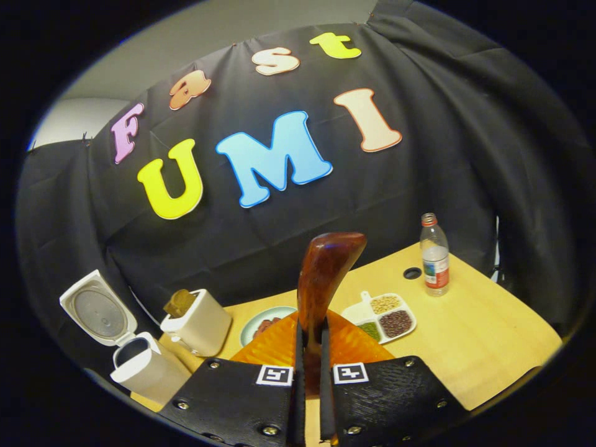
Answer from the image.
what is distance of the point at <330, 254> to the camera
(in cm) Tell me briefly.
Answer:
9.0 cm or so.
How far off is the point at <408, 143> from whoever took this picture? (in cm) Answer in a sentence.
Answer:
The camera is 59.7 cm from the point at <408, 143>.
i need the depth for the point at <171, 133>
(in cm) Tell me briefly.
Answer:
Roughly 65.4 cm from the viewpoint.
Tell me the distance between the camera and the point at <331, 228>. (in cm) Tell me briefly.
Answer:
Around 72.0 cm.
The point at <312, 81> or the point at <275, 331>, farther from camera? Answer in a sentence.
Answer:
The point at <312, 81>, it's more distant.
